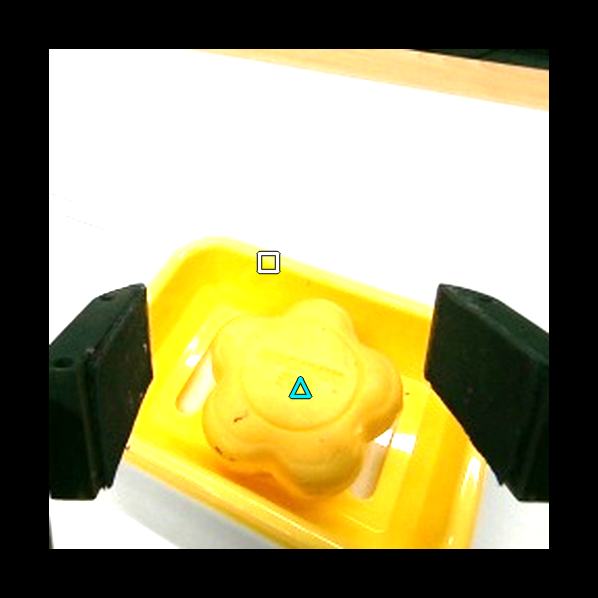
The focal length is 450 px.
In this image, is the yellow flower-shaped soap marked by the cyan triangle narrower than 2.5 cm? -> no
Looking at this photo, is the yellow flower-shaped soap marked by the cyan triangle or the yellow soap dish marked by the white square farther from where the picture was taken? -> the yellow soap dish
